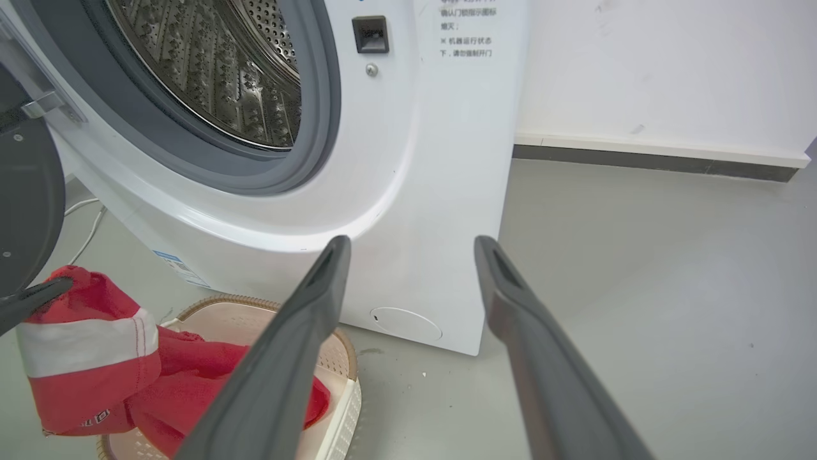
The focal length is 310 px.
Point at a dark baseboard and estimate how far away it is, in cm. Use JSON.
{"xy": [574, 155], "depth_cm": 82.9}
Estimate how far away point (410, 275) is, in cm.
37.2
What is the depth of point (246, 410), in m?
0.057
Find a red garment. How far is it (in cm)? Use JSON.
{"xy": [126, 374], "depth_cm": 23.7}
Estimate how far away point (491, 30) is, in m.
0.167
